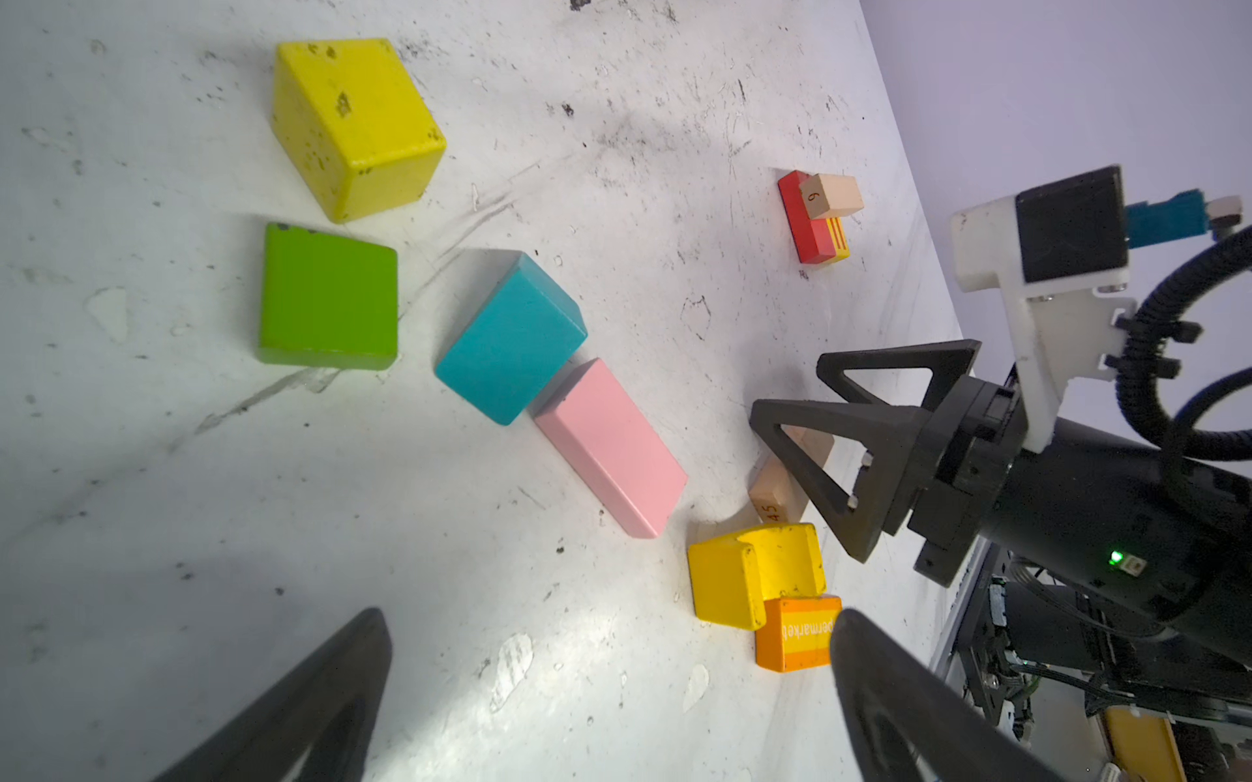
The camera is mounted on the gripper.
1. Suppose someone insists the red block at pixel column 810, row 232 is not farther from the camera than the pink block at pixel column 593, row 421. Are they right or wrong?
wrong
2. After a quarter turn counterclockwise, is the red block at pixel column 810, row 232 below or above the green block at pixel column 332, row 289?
above
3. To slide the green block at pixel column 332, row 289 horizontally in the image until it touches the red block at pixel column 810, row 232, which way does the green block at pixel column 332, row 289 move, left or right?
right
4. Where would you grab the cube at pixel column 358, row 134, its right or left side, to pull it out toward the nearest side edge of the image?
left
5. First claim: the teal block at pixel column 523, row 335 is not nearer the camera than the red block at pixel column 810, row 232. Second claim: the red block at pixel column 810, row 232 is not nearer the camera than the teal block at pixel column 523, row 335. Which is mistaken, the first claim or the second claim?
the first claim
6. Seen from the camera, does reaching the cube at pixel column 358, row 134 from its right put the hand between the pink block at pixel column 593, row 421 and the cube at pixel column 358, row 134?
yes
